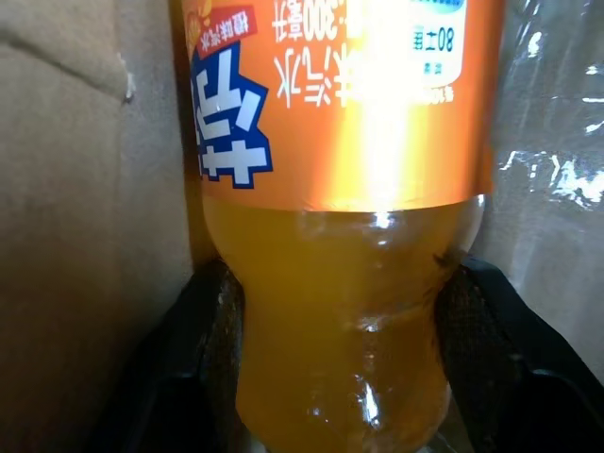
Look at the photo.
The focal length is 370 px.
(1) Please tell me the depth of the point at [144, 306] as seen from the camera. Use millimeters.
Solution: 73 mm
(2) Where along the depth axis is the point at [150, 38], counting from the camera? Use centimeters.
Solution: 7.0 cm
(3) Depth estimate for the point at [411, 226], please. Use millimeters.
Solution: 68 mm
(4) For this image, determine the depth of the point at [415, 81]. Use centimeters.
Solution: 6.2 cm
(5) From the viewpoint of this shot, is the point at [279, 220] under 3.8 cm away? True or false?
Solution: false
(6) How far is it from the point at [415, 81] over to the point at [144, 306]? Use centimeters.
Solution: 6.5 cm
